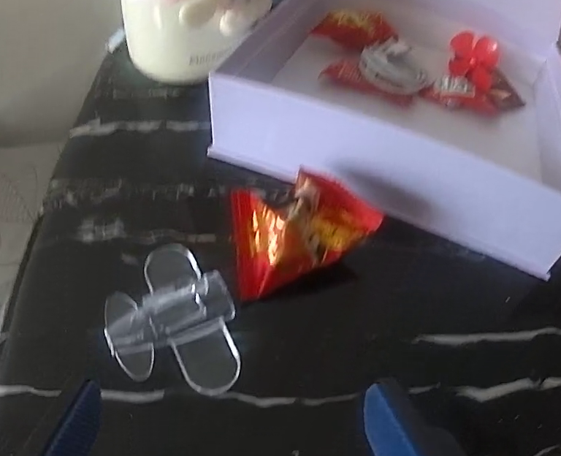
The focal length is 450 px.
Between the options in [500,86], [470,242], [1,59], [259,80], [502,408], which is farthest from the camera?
[1,59]

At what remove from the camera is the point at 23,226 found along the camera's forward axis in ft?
1.920

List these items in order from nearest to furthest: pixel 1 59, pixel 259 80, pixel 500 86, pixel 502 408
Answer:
pixel 502 408 < pixel 259 80 < pixel 500 86 < pixel 1 59

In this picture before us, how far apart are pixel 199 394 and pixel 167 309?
1.60 inches

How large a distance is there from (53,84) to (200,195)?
602 mm

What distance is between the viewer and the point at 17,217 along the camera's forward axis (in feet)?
1.949

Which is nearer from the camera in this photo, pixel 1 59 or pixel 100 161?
pixel 100 161

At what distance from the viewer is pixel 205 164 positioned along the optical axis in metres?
0.274

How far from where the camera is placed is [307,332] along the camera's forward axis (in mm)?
209

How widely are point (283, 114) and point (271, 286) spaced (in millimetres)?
91

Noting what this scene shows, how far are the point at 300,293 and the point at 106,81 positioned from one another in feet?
0.785

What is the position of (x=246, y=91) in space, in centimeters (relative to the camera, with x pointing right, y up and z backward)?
(-1.7, 7.3, -23.3)

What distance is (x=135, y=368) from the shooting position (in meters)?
0.192

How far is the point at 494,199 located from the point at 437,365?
9.0 centimetres

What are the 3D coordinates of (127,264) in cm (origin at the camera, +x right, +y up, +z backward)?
(-8.0, -1.9, -22.6)

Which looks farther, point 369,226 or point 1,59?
point 1,59

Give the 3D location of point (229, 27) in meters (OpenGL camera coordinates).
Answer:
(-0.031, 0.132, -0.274)

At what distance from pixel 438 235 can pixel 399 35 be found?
231 millimetres

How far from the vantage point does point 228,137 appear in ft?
0.867

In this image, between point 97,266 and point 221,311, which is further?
point 97,266

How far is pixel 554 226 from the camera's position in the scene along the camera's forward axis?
0.211 metres

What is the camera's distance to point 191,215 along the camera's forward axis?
249 millimetres

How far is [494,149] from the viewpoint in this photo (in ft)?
0.988
